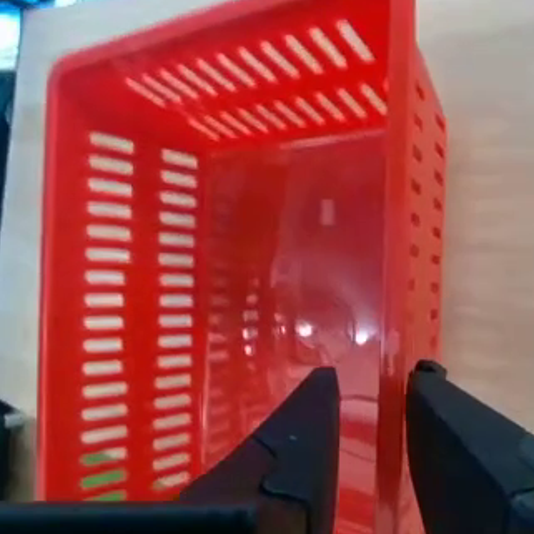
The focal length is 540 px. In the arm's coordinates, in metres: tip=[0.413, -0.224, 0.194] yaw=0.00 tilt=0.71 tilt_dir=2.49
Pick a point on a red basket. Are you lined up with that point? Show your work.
Red basket: pixel (230, 245)
Where the gripper would land if lowered vertically: (459, 371)
Offset right in the image ≈ -0.085 m
Offset up in the image ≈ 0.042 m
Image right, in the arm's axes = (cos(yaw), sin(yaw)) = (cos(0.00), sin(0.00)) = (1.000, 0.000)
Image up, in the arm's axes = (-sin(yaw), cos(yaw)) = (0.000, 1.000)
Move = offset right * image right + offset up * image up = -0.085 * (1.000, 0.000) + 0.042 * (0.000, 1.000) = (-0.085, 0.042) m
New position = tip + move = (0.413, -0.224) + (-0.085, 0.042) = (0.328, -0.182) m
Distance to move = sqrt((-0.085)^2 + 0.042^2) = 0.095 m
Lined up (within 0.02 m)? 0.095 >= 0.02, so no
